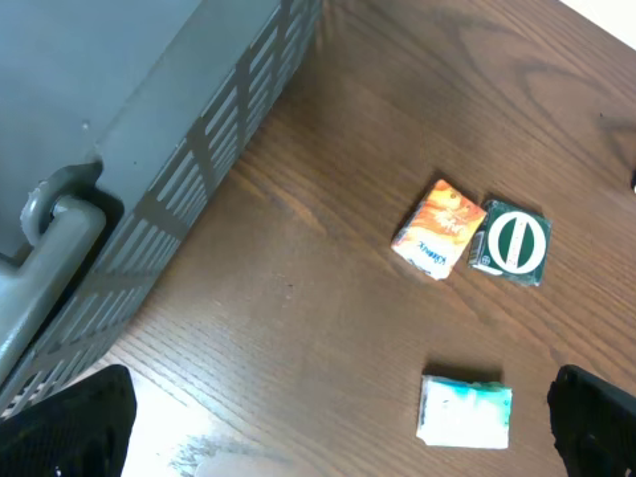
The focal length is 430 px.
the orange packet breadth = 53 millimeters
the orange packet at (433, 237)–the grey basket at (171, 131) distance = 248 millimeters
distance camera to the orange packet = 369 millimeters
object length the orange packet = 75 millimeters
